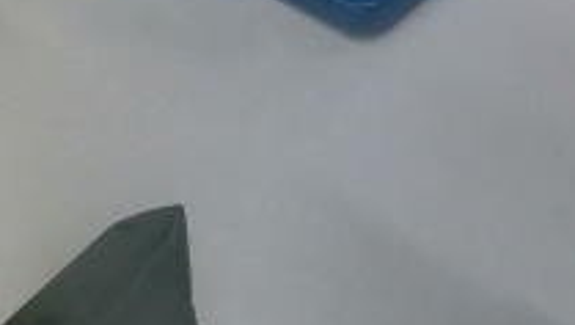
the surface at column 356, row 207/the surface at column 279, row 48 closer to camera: surface at column 356, row 207
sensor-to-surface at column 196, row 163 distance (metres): 0.176
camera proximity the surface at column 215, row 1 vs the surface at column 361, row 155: surface at column 361, row 155
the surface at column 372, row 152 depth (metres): 0.162
